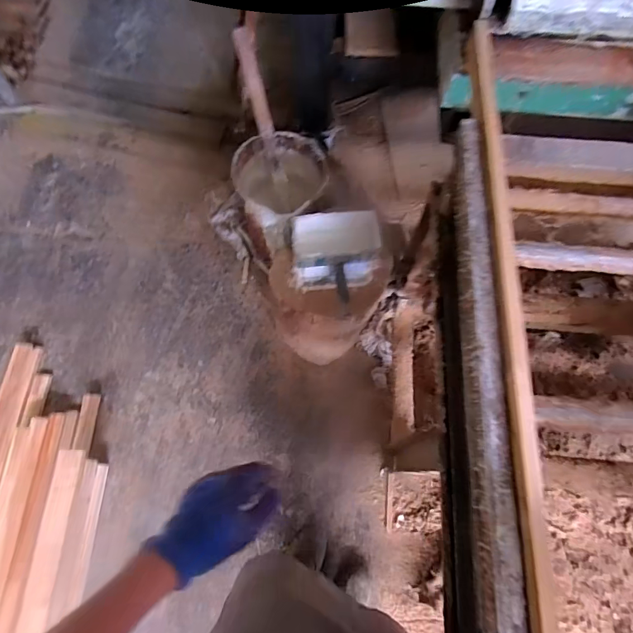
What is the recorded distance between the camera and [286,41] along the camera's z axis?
6.071 ft

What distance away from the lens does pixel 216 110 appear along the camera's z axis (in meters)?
1.917

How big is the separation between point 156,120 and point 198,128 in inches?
8.95

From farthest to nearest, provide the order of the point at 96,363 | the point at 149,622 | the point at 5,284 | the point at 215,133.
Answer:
the point at 215,133, the point at 5,284, the point at 96,363, the point at 149,622

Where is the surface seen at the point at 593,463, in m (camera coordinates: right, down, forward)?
(0.740, 0.394, 1.074)

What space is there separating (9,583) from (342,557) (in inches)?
37.12

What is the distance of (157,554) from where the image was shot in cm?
38.3

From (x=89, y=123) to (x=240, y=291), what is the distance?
119.2cm

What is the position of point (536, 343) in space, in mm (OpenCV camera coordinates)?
(779, 96, 1420)

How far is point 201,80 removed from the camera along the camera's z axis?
2.017 metres

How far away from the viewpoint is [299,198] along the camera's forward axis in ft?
4.492

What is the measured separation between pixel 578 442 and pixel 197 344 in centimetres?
132.8

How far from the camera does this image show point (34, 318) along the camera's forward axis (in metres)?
1.493

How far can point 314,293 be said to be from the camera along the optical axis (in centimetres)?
101.9

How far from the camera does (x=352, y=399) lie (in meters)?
1.364

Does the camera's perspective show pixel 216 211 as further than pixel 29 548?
Yes

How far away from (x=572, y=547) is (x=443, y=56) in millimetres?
1410

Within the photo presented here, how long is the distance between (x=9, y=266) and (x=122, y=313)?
0.529 m

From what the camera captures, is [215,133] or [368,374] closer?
[368,374]

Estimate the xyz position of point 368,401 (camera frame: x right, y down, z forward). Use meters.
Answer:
(0.174, 0.285, 1.353)

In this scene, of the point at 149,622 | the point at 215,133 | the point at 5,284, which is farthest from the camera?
the point at 215,133

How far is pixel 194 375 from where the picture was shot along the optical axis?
1390mm

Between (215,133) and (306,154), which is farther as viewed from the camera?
(215,133)
